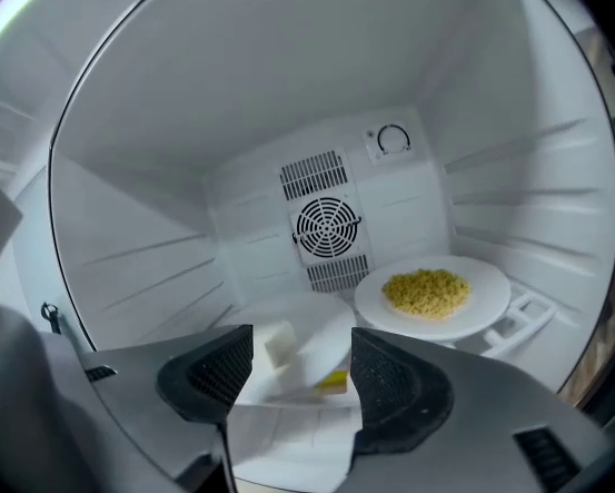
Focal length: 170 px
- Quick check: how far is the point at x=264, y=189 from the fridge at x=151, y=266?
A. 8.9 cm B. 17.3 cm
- B
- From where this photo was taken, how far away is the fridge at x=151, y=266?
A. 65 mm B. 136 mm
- B
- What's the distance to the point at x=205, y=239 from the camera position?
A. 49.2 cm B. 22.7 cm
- B
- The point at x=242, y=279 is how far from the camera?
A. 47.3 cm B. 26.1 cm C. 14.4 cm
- B
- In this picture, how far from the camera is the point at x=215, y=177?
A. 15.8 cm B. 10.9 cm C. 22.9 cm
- C
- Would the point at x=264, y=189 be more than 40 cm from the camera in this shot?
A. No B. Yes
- A
